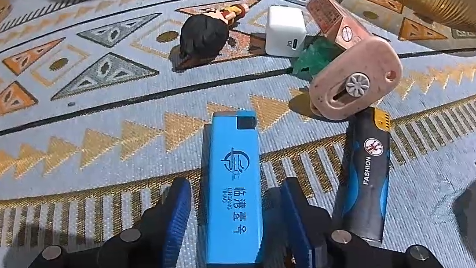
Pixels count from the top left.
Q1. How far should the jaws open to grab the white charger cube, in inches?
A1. 1.1 inches

